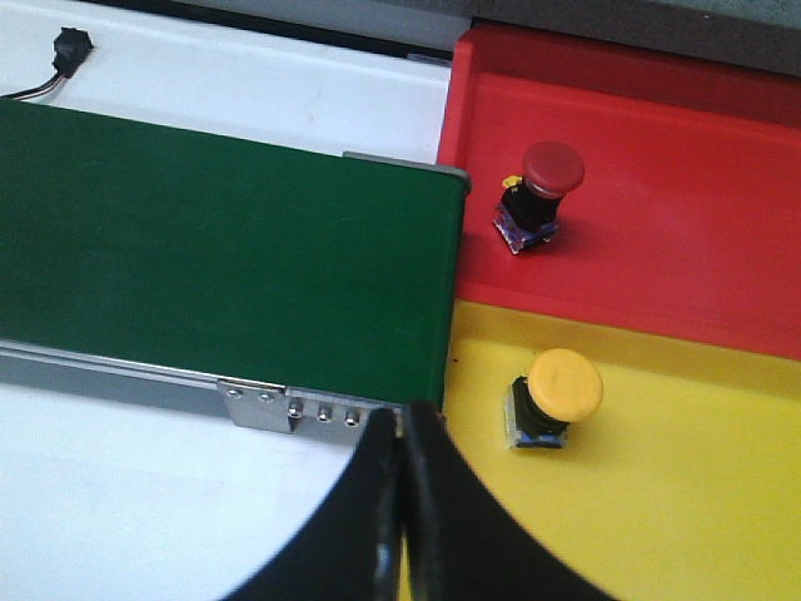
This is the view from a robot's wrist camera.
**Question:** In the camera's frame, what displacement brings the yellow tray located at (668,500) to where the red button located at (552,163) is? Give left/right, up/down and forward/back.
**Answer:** left by 6.2 centimeters / up by 19.6 centimeters / forward by 1.7 centimeters

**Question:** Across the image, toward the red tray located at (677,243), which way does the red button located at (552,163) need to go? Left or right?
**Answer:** right

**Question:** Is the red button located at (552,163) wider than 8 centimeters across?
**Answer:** no

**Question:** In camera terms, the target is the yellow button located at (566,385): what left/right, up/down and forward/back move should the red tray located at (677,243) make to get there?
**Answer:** left by 11.7 centimeters / down by 8.0 centimeters / back by 13.6 centimeters

